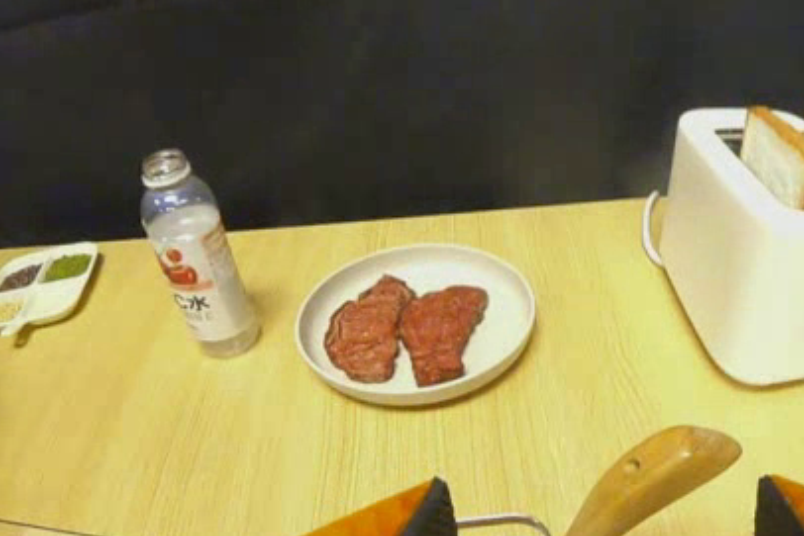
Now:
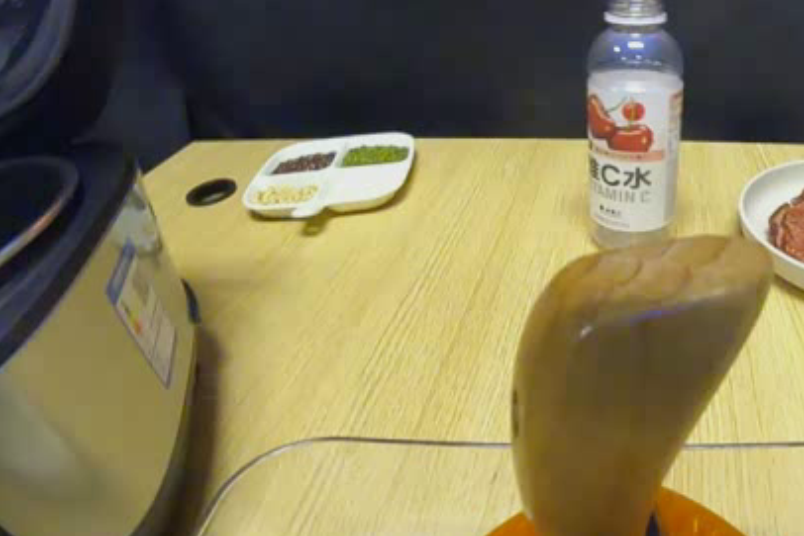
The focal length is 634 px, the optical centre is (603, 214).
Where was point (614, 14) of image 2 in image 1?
[149, 176]
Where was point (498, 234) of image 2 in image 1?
[136, 342]
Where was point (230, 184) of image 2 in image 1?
out of view
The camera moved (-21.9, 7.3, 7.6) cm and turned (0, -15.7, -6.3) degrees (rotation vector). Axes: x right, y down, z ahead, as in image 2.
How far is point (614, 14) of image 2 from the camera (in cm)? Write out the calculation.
Same point in image 1: (149, 176)
Lens distortion: too large to triangulate
Estimated depth: about 38.1 cm
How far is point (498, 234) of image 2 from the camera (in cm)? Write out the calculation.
Same point in image 1: (136, 342)
Lens distortion: too large to triangulate
Estimated depth: about 48.7 cm
